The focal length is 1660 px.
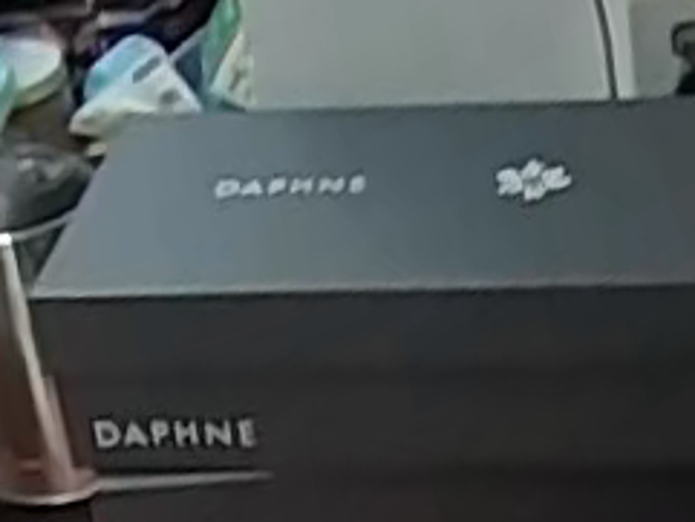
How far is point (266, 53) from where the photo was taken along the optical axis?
1064 millimetres

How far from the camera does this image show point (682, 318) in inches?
26.77

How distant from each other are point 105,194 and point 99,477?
134 mm

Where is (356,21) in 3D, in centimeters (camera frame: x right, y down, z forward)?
(0.6, -15.5, 108.4)

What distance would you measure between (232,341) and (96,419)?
75mm

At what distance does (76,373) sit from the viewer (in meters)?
0.727

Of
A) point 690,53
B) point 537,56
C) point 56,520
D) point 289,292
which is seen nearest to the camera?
point 289,292

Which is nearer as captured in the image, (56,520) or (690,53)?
(690,53)

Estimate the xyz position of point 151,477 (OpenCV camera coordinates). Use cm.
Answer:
(-8.9, 9.8, 75.5)

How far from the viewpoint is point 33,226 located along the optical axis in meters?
0.974

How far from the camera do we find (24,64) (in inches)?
48.88

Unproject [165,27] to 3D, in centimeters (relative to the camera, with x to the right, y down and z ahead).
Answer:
(-14.6, -18.8, 135.1)

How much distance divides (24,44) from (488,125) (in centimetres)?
58.3

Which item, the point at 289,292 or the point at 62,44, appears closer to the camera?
the point at 289,292

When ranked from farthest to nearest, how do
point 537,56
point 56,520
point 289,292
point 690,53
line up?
point 537,56 → point 56,520 → point 690,53 → point 289,292

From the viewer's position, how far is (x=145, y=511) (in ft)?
2.499

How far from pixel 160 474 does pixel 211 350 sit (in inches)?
2.98

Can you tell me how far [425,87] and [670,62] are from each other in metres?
0.289

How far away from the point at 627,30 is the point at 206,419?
1.075 feet

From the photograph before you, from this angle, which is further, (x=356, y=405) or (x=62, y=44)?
(x=62, y=44)

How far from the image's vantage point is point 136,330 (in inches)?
28.06

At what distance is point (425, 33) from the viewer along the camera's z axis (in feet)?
3.690

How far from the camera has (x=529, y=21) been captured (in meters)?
1.201
